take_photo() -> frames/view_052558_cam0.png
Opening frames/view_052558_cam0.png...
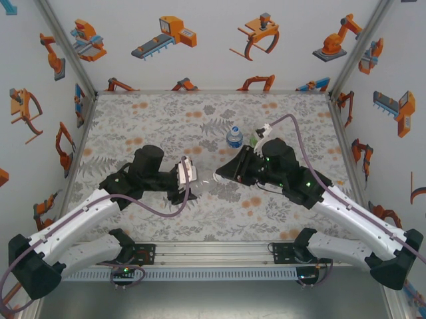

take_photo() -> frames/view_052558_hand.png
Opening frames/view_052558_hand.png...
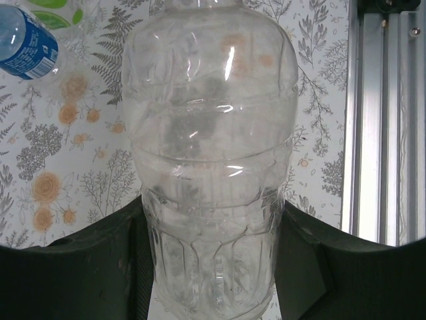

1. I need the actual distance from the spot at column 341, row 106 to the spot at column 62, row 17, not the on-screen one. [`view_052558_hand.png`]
15.1 inches
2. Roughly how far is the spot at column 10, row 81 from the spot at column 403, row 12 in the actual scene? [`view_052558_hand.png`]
22.0 inches
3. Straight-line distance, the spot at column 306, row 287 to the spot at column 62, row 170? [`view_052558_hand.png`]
14.2 inches
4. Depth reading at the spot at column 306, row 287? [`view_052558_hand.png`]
3.1 inches
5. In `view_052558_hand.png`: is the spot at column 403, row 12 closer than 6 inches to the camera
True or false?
false
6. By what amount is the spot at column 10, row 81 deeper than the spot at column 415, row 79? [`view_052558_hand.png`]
3.0 inches
